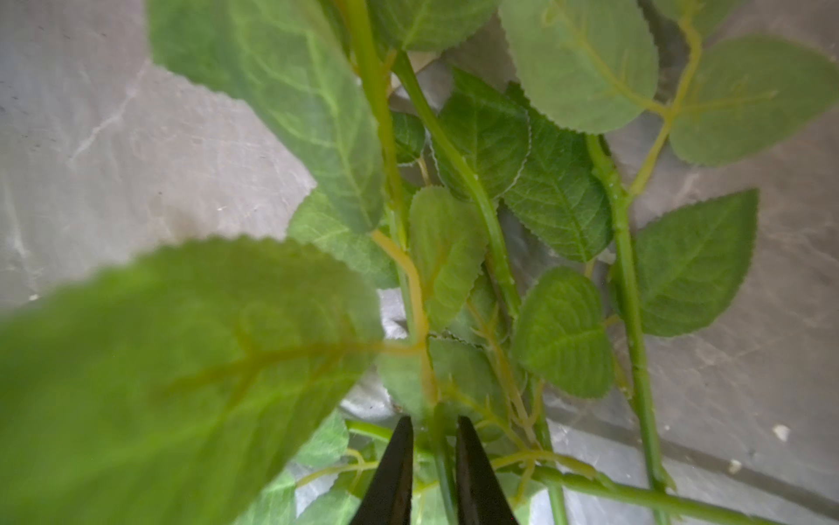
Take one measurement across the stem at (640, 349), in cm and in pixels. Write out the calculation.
Physical size ≈ 10.5 cm
Edge pixels: (605, 153), (666, 488)
Apparent size = √((666 - 605)² + (488 - 153)²) = 341 px
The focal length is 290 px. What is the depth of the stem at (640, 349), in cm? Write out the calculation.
Distance = focal length · physical size / apparent size = 290 · 10.5 / 341 = 8.9 cm
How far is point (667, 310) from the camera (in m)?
0.095
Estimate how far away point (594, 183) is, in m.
0.095
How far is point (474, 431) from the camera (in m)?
0.086
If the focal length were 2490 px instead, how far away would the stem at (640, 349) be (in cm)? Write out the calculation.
Distance = focal length · physical size / apparent size = 2490 · 10.5 / 341 = 76.7 cm
